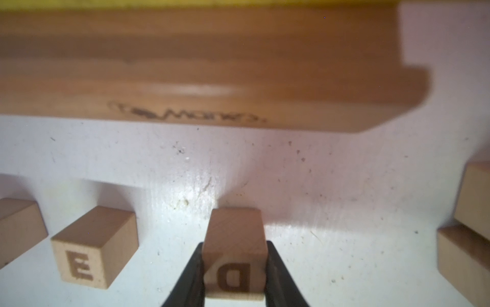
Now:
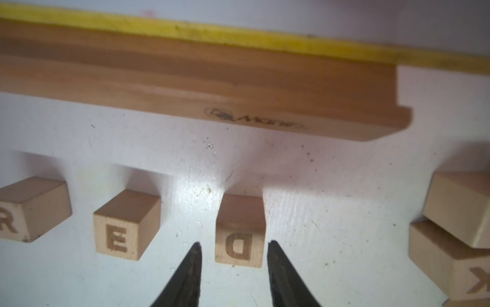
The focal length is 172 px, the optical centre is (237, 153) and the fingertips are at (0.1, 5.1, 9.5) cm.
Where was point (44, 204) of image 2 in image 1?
[11, 228]
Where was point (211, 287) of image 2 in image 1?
out of view
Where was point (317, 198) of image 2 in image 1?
[315, 205]
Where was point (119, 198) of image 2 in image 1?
[86, 217]
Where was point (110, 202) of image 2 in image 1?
[73, 224]
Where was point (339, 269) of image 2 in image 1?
[349, 287]
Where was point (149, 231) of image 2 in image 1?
[119, 253]
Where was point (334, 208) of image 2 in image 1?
[337, 215]
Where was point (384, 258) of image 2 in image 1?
[406, 272]
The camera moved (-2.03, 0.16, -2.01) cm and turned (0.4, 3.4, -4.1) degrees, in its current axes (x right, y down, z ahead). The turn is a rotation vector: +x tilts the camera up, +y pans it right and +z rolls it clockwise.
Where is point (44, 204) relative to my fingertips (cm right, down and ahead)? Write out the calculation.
Match in image 1: (11, 228)
Lens distortion: small
Corrected for the turn = (11, 228) rotated by (-0.4, -3.4, 4.1) degrees = (-25, 218)
Disparity in x = -25 − 44 = -69 px
Pixels from centre = -25 − 237 = -262 px
Depth = (focal length × move right − pixels from centre × move ahead) / disparity = (172 × (-2.03) − (-262) × (-2.01)) / (-69) = (-349.16 − 526.62) / (-69) = -875.78 / (-69) = 12.7 cm
Right of the camera ≈ -14.3 cm
Down from the camera ≈ 3.6 cm
From the fingertips = (right, down, depth) − fingertips = (-14.3, 3.6, 12.7) − (0.1, 5.1, 9.5) = (-14.4, -1.5, 3.2) cm
Would closing now pinch that exact spot? no
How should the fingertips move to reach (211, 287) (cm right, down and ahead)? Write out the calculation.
Match in image 1: out of view, so can't triangulate
Depth ≈ 15.6 cm
Right of the camera ≈ -2.4 cm
Down from the camera ≈ 11.4 cm
From the fingertips = (right, down, depth) − fingertips = (-2.4, 11.4, 15.6) − (0.1, 5.1, 9.5) = (-2.5, 6.3, 6.1) cm
Would closing now pinch that exact spot? no
